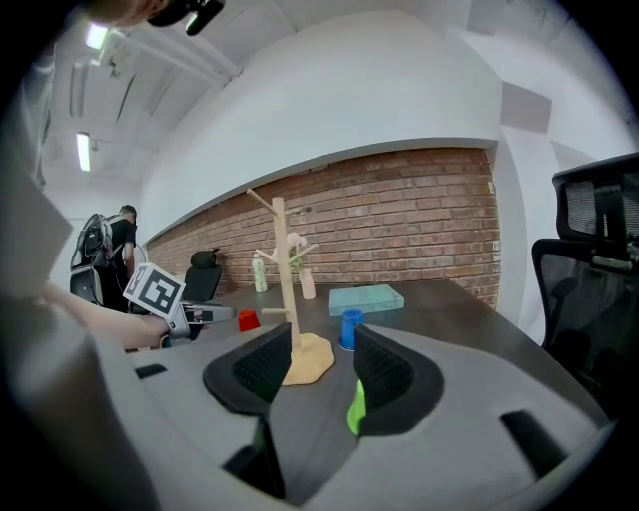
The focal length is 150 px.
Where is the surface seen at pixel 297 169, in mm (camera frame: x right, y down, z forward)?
(-133, -460, 785)

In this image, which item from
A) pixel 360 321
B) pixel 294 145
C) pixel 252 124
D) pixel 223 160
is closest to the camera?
pixel 360 321

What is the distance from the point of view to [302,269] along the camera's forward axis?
0.651 m

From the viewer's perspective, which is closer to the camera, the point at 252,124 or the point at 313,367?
the point at 313,367

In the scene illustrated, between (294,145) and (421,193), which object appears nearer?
(421,193)

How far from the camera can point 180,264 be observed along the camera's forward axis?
1577mm

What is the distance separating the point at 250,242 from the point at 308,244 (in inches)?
18.72

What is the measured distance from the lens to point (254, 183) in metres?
0.879

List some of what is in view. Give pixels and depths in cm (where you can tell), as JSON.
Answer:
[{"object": "green cup", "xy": [357, 407]}, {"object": "mug tree", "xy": [283, 289], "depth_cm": 27.6}]

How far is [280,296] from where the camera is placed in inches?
27.76

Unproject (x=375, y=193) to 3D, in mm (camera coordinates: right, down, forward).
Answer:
(286, -296, 724)

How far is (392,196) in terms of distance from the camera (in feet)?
2.284

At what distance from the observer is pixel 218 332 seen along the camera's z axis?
0.388m

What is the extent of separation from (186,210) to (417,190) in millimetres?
1906

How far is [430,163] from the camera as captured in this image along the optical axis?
60.5 cm

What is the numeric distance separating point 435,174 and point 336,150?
51.5 centimetres

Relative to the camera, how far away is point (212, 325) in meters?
0.430

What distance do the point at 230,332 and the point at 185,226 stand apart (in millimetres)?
1802
